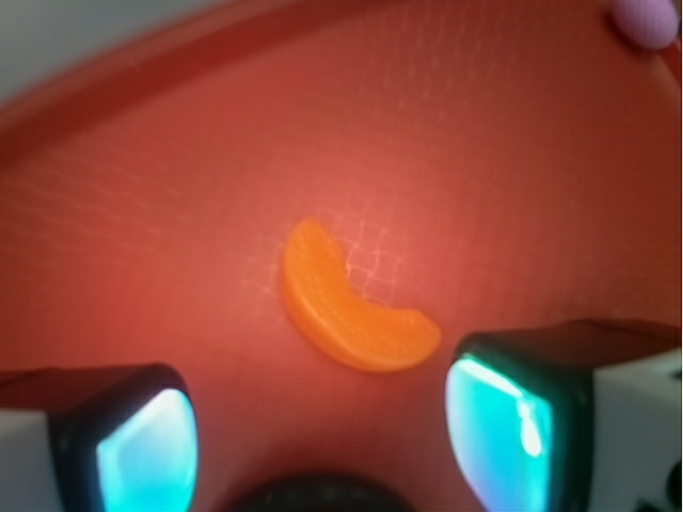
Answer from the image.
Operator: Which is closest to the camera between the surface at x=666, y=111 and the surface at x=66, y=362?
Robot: The surface at x=66, y=362.
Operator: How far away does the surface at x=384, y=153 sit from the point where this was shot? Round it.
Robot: 5 inches.
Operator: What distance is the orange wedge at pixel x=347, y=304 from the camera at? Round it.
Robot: 4 inches.
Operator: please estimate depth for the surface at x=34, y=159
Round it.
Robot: 5 inches.
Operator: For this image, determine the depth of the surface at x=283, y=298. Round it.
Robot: 5 inches.
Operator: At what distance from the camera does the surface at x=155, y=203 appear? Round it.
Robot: 5 inches.
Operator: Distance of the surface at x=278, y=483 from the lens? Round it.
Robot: 4 inches.
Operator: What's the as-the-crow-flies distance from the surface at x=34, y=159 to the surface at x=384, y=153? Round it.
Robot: 5 inches.
